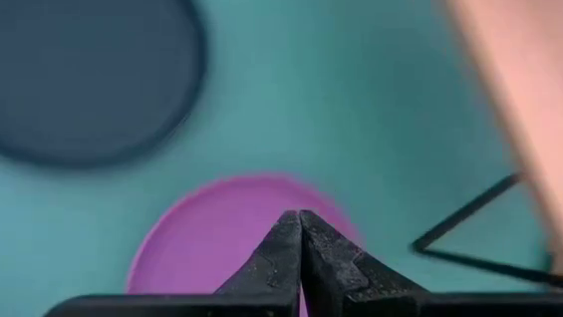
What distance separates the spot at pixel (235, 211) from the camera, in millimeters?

Somewhere near 277 mm.

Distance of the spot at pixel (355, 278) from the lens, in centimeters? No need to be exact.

About 6 cm.

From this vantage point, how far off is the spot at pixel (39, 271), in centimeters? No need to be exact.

Estimated at 23 cm.

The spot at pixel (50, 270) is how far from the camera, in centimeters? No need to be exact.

It's roughly 23 cm from the lens.

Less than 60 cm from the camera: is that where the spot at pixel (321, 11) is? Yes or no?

Yes

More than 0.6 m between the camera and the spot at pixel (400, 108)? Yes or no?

No

